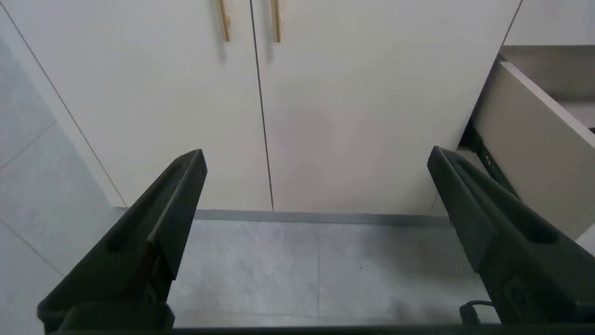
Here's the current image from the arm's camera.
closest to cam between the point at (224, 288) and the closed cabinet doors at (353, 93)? The closed cabinet doors at (353, 93).
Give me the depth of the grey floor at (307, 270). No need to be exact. 806 millimetres.
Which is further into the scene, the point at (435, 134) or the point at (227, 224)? The point at (227, 224).
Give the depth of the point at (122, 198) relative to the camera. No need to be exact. 787 millimetres.
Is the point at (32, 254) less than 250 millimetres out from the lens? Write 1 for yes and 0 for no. 0
